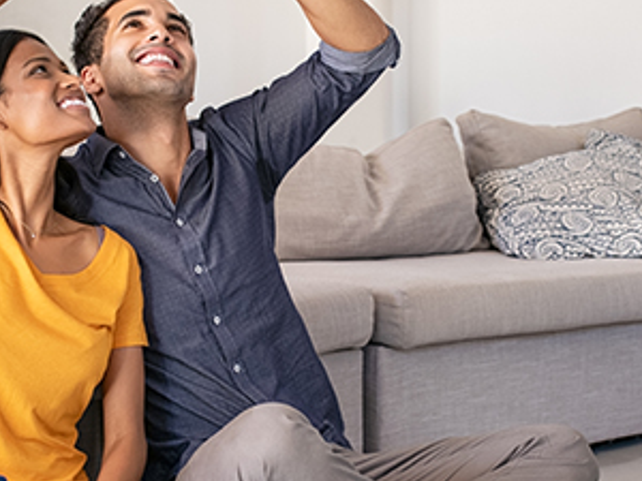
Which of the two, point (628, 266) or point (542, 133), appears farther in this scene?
point (542, 133)

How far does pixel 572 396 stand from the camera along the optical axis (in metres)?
3.36

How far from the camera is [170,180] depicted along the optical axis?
6.83 ft

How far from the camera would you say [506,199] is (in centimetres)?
402

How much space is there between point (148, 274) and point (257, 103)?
0.35 m

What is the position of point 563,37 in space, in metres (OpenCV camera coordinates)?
(0.95, -0.79, 5.21)

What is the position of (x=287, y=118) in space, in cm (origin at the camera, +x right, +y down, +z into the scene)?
(-5, -20, 217)

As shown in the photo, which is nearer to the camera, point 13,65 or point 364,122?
point 13,65

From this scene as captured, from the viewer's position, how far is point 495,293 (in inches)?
124

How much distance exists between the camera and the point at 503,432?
213 cm

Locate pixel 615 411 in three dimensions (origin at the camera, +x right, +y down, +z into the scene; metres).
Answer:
(0.77, 0.45, 3.47)

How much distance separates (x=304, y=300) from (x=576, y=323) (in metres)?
0.90

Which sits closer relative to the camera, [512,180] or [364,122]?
[512,180]

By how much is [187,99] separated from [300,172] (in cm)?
159

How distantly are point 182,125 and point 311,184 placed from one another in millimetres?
1556

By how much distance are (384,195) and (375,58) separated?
167 centimetres

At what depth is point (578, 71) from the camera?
5.17 m

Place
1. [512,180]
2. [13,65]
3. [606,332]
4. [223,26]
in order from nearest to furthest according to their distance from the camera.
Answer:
[13,65]
[606,332]
[512,180]
[223,26]

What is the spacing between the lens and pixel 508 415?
321cm

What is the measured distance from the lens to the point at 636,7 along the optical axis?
498 cm

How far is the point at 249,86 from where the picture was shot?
16.8ft

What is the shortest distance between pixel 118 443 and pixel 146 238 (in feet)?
1.06

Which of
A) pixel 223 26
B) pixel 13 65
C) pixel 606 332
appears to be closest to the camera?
pixel 13 65
